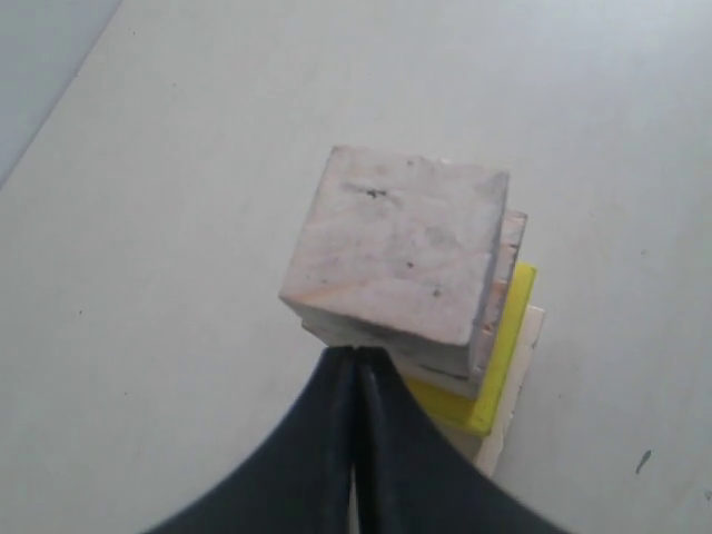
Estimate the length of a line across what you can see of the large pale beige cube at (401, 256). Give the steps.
Actual size: about 3.9 cm
Edge pixels: (299, 236), (491, 275)
Size in the image = sqrt((491 - 299)^2 + (275 - 236)^2) = 196 px
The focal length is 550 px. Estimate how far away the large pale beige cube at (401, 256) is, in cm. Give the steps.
Depth = focal length * actual size / size in the image = 550 * 3.9 / 196 = 10.9 cm
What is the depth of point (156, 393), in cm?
35.0
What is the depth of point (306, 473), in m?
0.071
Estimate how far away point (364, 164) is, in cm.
11.6
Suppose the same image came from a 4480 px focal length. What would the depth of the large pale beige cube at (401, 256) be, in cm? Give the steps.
Depth = focal length * actual size / size in the image = 4480 * 3.9 / 196 = 89.1 cm
